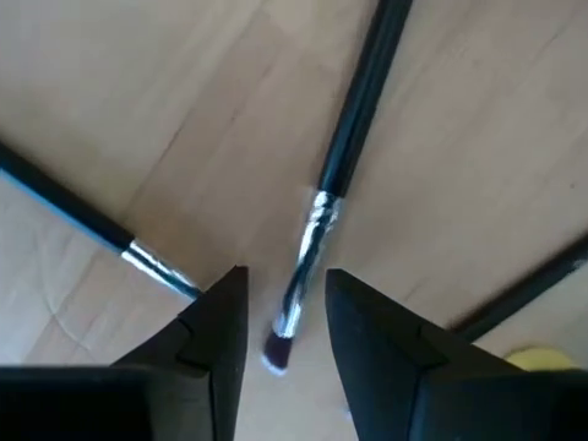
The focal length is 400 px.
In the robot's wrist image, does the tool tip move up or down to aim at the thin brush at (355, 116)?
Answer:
up
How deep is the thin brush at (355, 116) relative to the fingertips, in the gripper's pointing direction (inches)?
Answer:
0.2 in
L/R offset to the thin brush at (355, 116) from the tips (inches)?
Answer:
right by 0.6 in
